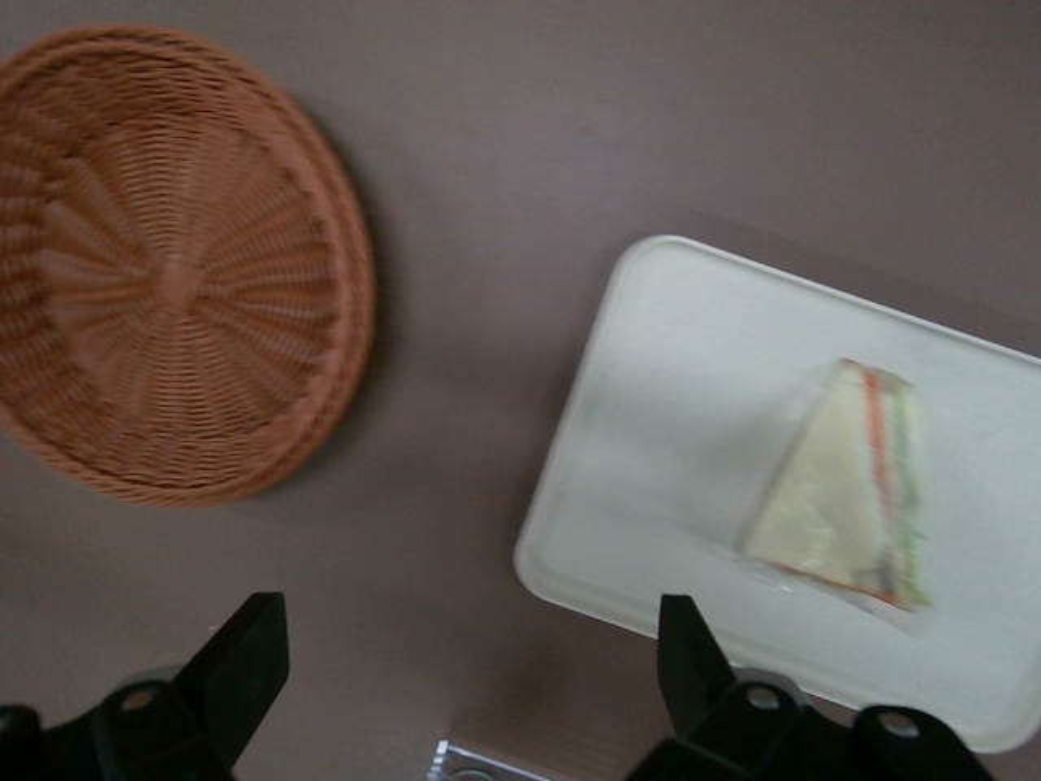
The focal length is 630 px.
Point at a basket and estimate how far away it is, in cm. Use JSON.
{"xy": [189, 285], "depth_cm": 42.9}
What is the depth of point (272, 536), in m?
0.474
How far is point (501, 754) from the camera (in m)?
0.494
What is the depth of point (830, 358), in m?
0.398
